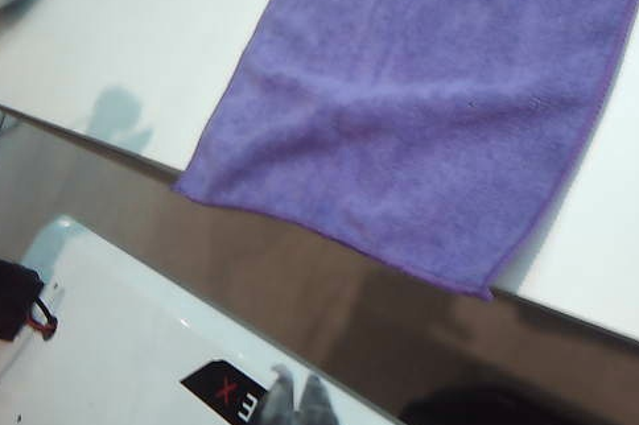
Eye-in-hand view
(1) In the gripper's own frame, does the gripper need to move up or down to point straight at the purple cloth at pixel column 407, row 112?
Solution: Shift down.
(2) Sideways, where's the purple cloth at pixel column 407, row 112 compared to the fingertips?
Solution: About 3.4 centimeters to the right.
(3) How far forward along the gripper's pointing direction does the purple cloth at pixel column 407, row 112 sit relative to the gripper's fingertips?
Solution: Approximately 25.7 centimeters.
